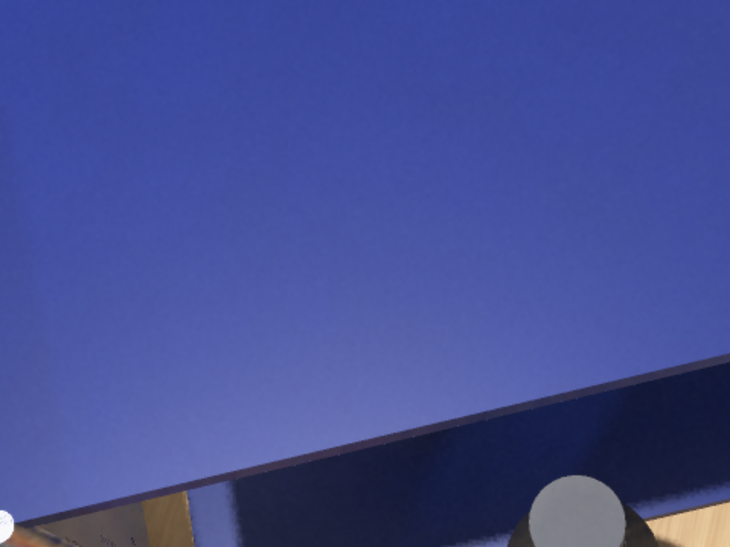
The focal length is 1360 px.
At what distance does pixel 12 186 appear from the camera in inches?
18.98

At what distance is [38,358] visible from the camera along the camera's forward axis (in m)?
0.46

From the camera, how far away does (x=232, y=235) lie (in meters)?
0.46

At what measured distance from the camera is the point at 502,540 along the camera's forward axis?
0.65 m

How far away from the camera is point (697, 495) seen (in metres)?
0.64

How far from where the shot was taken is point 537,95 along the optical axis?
0.46 m
